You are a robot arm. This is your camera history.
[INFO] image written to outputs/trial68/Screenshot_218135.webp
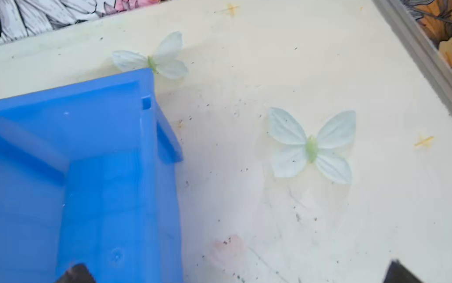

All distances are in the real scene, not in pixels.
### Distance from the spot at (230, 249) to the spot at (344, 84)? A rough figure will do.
226 millimeters

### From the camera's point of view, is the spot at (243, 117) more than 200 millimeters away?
yep

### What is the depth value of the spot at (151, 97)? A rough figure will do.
248 millimeters

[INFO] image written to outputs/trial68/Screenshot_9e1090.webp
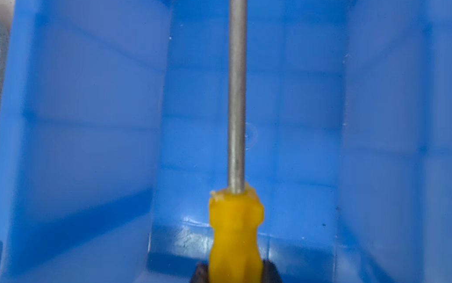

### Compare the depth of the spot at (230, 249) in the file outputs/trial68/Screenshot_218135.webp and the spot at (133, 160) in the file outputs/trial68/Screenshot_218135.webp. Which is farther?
the spot at (133, 160) in the file outputs/trial68/Screenshot_218135.webp

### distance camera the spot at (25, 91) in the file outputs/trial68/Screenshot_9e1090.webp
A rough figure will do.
108 millimeters

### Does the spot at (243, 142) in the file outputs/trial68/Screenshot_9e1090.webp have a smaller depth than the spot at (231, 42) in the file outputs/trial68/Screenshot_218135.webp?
yep

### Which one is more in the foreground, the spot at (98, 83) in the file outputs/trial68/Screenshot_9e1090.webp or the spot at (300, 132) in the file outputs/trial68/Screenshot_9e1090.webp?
the spot at (98, 83) in the file outputs/trial68/Screenshot_9e1090.webp

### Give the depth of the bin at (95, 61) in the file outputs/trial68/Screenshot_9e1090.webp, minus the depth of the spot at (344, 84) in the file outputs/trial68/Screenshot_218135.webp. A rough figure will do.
-220 millimeters

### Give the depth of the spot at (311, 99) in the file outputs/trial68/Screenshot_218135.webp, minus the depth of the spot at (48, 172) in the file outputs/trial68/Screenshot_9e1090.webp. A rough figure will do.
235 millimeters

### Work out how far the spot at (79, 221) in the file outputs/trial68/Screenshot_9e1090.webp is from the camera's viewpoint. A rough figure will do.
141 millimeters

